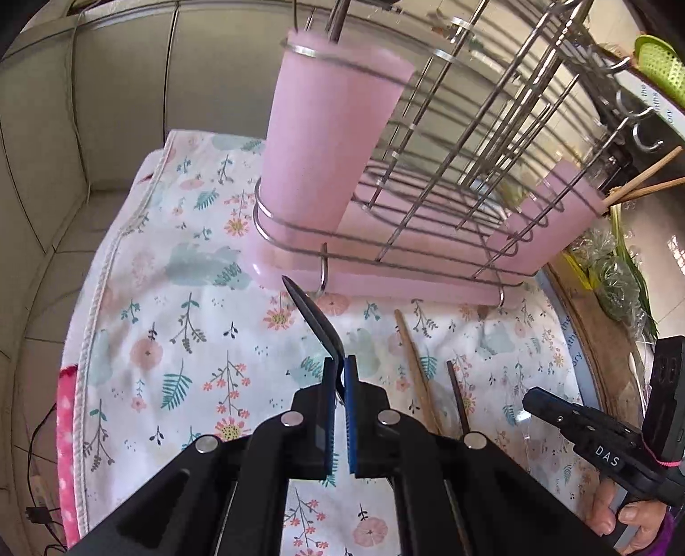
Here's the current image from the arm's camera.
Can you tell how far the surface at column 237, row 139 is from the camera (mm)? Approximately 264 mm.
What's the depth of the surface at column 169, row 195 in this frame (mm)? Estimated at 215 mm.
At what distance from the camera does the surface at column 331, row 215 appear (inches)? Somewhere near 6.5 in.
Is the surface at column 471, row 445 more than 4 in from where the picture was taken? No
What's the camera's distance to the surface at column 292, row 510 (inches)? 4.4 in, roughly.
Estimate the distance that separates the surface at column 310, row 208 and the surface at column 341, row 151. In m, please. I'd say 0.041 m.
